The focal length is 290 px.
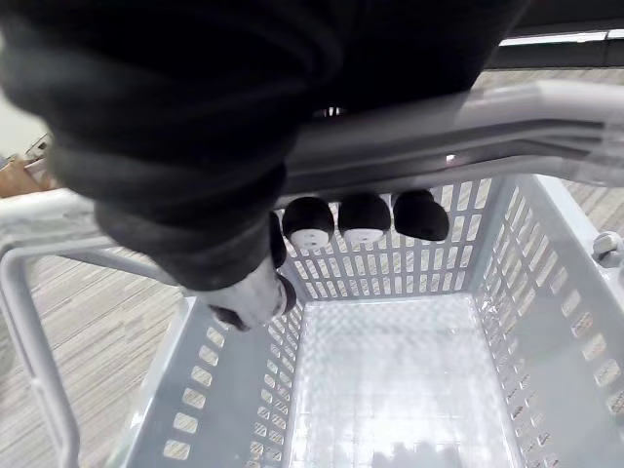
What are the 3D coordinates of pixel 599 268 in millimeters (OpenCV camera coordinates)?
(136, 11, 134)

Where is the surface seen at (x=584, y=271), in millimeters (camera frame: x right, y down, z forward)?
(137, 13, 143)

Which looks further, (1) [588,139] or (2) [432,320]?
(2) [432,320]

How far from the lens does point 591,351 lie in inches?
5.47

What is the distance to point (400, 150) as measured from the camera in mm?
70

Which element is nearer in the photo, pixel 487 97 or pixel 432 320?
pixel 487 97

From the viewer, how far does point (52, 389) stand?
4.43 inches

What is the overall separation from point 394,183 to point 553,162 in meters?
0.04

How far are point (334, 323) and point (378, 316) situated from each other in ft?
0.18

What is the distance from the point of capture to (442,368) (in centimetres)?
30.9

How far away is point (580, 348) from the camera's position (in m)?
0.15

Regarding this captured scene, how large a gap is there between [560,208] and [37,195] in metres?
0.24

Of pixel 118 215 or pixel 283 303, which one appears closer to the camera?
pixel 118 215

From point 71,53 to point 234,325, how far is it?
0.07m

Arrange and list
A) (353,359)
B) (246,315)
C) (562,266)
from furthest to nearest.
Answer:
(353,359) → (562,266) → (246,315)

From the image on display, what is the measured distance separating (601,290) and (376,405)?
235mm

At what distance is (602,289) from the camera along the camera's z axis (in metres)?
0.13

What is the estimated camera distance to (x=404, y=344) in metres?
0.33

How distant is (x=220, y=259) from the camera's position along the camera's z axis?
65mm

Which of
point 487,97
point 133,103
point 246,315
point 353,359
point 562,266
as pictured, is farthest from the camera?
point 353,359

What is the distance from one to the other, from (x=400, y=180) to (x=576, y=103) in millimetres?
39

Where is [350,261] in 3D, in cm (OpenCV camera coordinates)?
(5.2, 1.8, 33.2)

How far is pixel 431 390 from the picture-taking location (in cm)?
30.0
